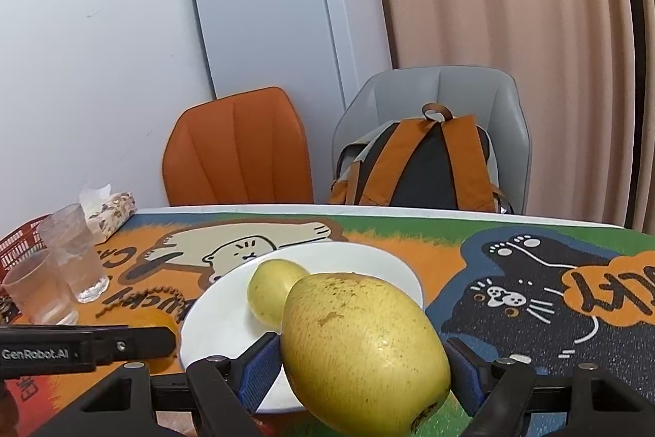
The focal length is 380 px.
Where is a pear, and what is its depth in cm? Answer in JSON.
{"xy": [363, 351], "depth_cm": 10.8}
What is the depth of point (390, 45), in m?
1.364
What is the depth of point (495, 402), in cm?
7.4
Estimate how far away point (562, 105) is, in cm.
123.7
